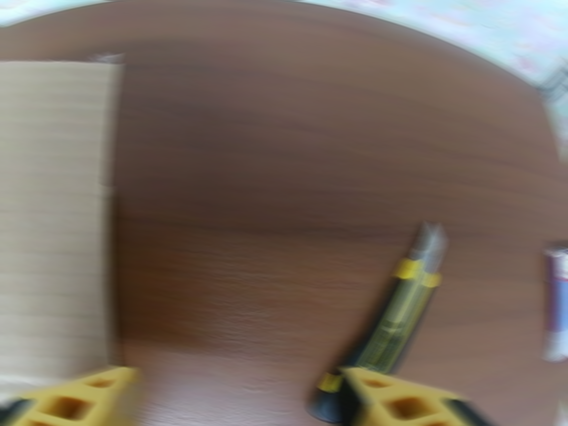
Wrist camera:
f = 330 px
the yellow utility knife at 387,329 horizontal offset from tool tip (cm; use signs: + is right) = 11
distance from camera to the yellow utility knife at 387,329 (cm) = 22
